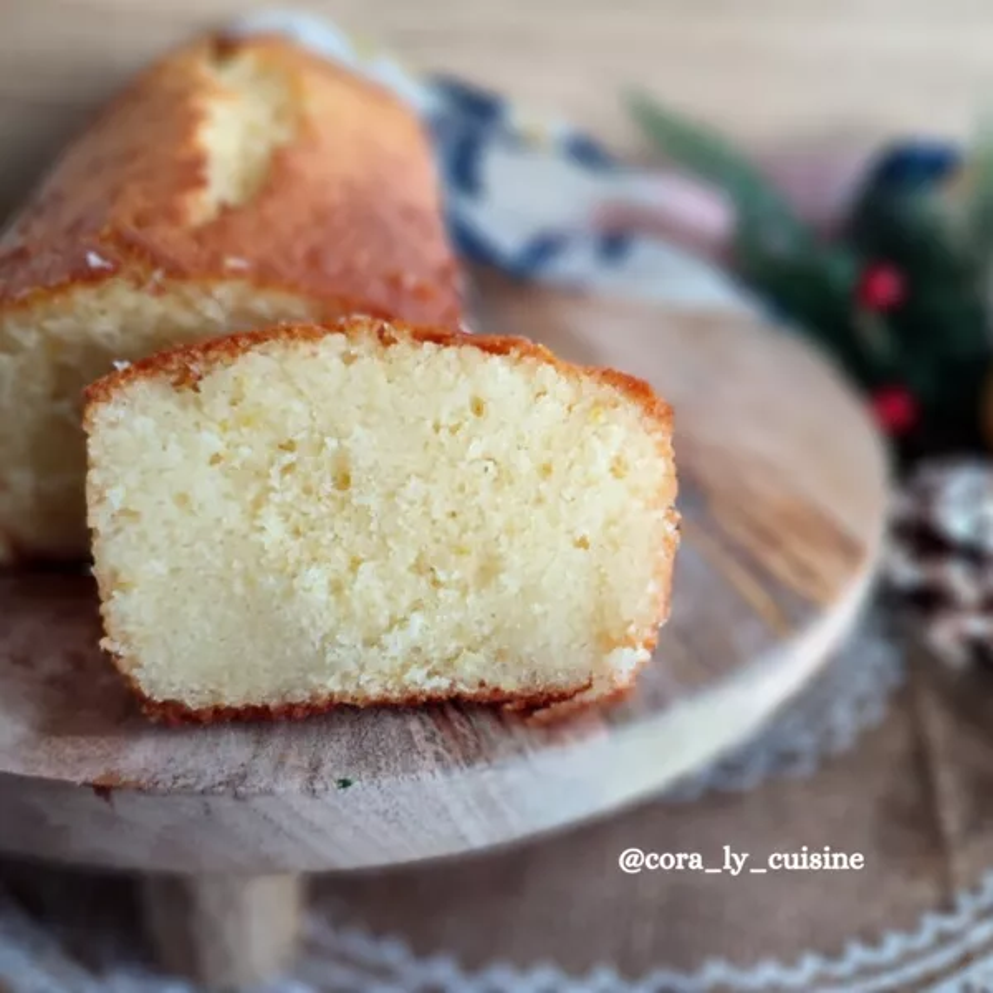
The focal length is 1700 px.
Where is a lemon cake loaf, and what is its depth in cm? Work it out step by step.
Location: (378, 522)
Opposite edges: (90, 517), (676, 527)
Size in pixels = √((676 − 90)² + (527 − 517)²) = 586 px
True size ≈ 10.0 cm
Depth = focal length × true size ÷ size in pixels = 1700 × 10.0 ÷ 586 = 29.0 cm
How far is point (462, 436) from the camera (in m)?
0.29
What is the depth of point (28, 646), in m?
0.32
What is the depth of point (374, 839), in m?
0.29
